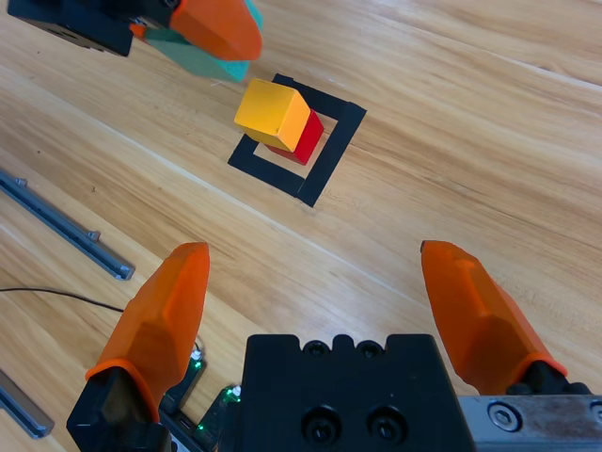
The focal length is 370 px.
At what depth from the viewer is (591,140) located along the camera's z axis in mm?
284

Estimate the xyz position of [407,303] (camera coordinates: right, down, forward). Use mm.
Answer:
(89, 58, 307)

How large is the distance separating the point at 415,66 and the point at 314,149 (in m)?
0.116

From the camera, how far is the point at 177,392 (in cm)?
34.3

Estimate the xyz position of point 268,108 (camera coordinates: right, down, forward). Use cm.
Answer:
(-2.4, -9.3, 27.5)

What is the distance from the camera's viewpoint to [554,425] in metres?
0.070

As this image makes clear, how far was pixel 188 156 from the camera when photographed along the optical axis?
38.5 cm

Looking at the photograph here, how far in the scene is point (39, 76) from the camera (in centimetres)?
46.3

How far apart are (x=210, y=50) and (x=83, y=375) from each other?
1.213 feet

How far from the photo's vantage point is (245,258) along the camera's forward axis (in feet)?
1.157

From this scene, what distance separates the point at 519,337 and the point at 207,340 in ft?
1.008

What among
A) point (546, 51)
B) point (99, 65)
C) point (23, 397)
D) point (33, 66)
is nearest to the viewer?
point (546, 51)

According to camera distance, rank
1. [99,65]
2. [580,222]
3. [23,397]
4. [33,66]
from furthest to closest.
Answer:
[33,66], [99,65], [23,397], [580,222]

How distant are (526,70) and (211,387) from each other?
0.393m

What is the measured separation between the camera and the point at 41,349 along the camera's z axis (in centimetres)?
40.6

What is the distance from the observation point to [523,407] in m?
0.073

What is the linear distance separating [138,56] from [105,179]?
0.147 meters

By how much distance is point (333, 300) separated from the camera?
32.4 cm

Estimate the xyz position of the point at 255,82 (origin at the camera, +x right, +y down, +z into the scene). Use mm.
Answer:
(-35, -116, 282)

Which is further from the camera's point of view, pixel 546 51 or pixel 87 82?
pixel 87 82

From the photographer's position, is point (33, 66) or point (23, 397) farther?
point (33, 66)

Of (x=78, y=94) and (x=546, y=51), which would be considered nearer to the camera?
(x=546, y=51)

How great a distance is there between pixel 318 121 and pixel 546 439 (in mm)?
297
